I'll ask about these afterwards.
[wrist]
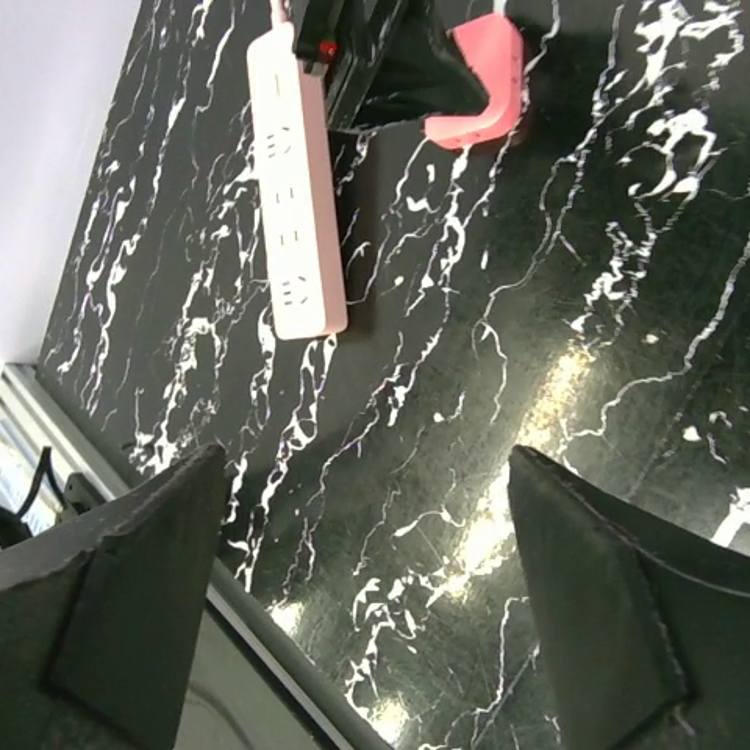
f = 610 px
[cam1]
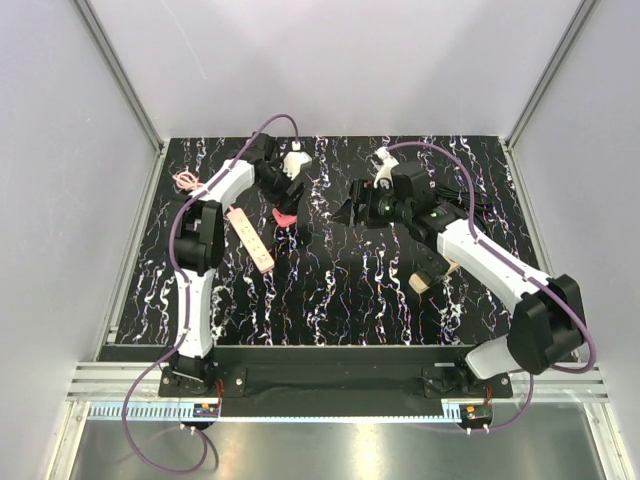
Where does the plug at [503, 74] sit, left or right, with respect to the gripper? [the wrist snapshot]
right
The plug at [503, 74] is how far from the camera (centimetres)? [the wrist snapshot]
32.9
